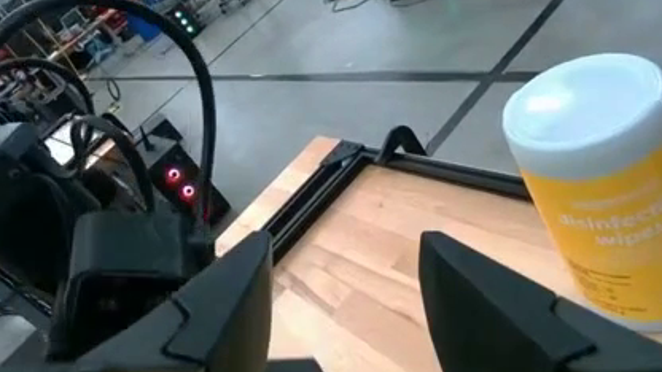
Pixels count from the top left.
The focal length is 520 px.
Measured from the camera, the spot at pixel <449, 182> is 28.1 in away.
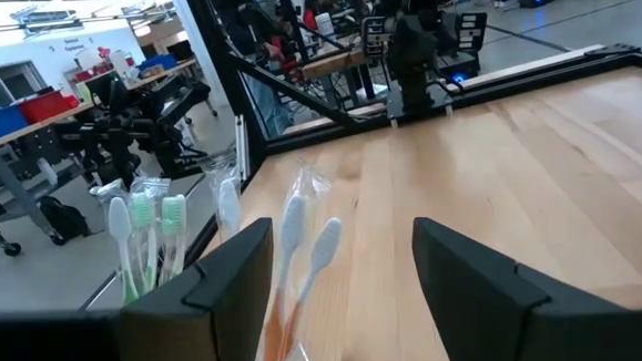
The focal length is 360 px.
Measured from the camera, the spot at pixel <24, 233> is 148.6 in away.
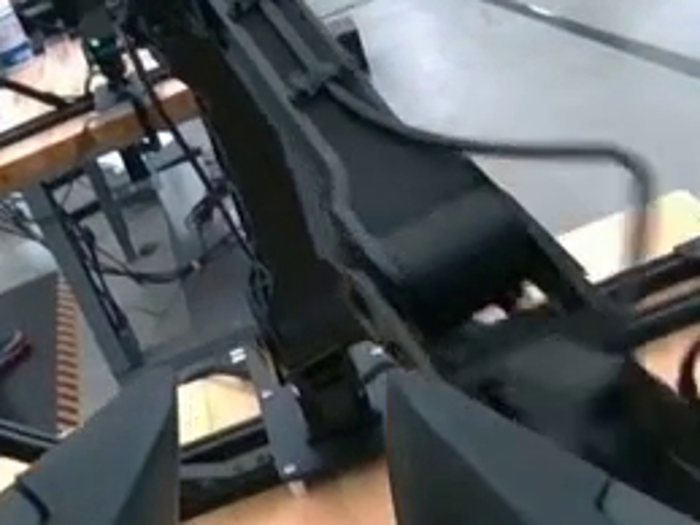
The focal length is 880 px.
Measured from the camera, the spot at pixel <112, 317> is 76.5 in away.
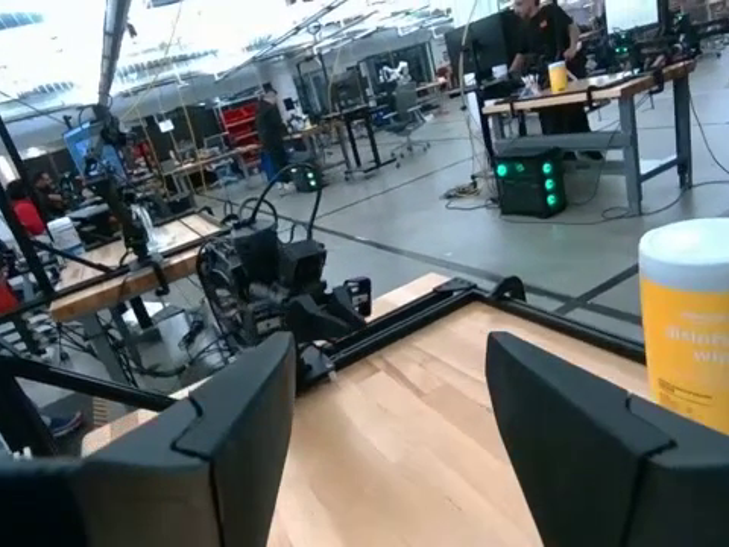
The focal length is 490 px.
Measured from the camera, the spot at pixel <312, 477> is 23.7 in away.
